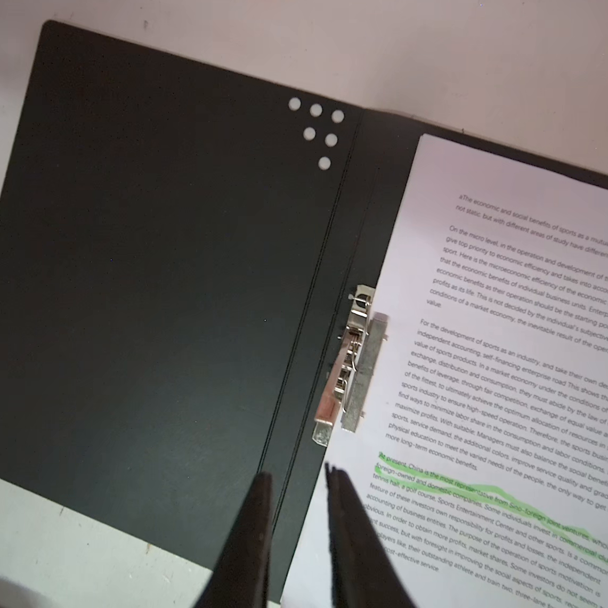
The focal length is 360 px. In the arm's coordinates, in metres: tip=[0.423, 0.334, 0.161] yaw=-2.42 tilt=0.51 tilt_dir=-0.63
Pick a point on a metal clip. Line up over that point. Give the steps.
Metal clip: pixel (348, 367)
Where the gripper would land: (318, 376)
Error right in the picture ≈ 0.019 m
Error up in the picture ≈ 0.005 m
Picture right, in the arm's axes = (cos(yaw), sin(yaw)) = (cos(-2.42), sin(-2.42)) = (-0.751, -0.661)
Picture up, in the arm's axes = (-sin(yaw), cos(yaw)) = (0.661, -0.751)
Move = error right * picture right + error up * picture up = 0.019 * (-0.751, -0.661) + 0.005 * (0.661, -0.751) = (-0.011, -0.016) m
Goal = tip + move = (0.423, 0.334) + (-0.011, -0.016) = (0.412, 0.318) m
Distance to move = sqrt((-0.011)^2 + (-0.016)^2) = 0.019 m
Lined up already (within 0.02 m)? 0.019 < 0.02, so yes
